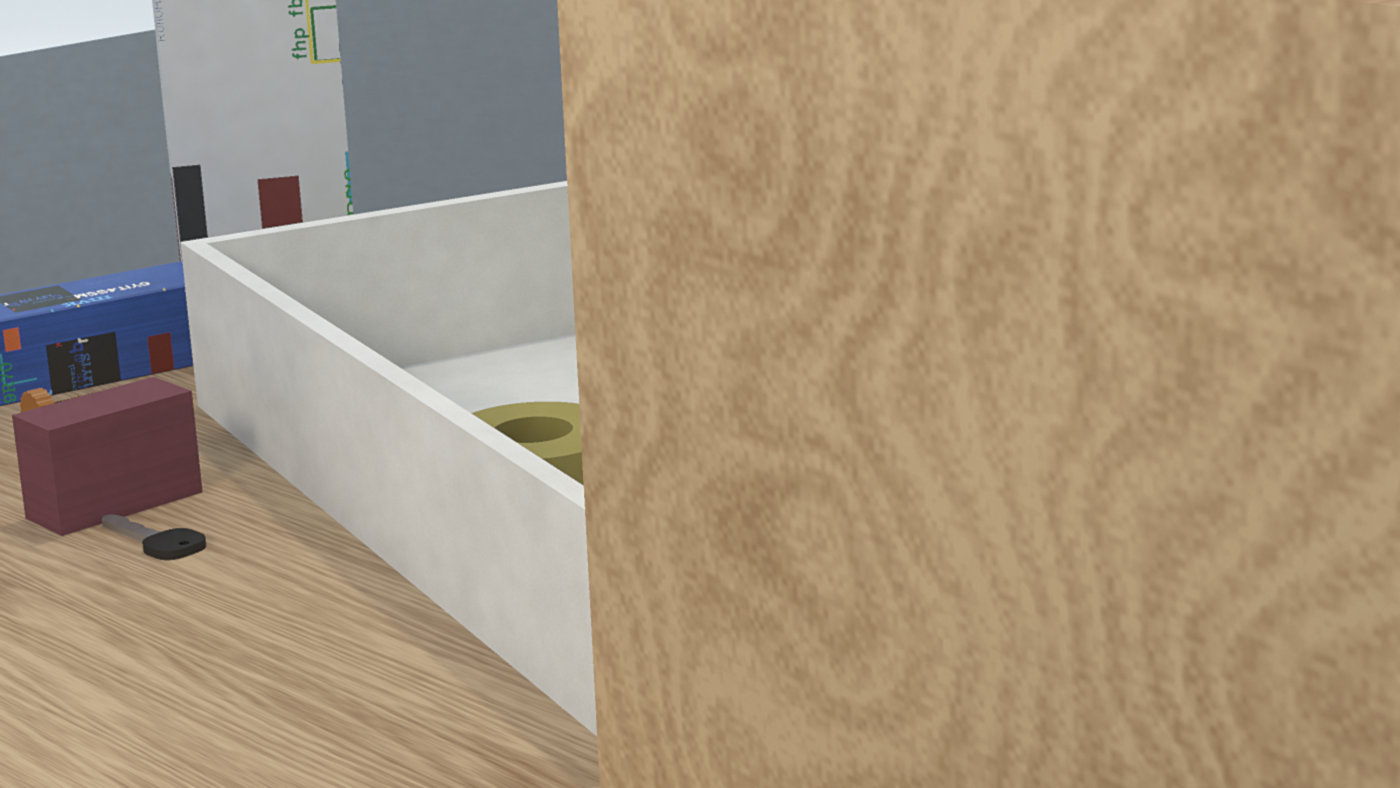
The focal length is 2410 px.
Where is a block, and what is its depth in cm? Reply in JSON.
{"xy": [107, 454], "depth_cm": 93.0}
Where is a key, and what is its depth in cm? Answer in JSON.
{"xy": [159, 540], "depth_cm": 90.6}
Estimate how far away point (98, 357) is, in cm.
110.0
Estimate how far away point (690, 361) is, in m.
0.575
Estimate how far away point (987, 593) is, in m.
0.511
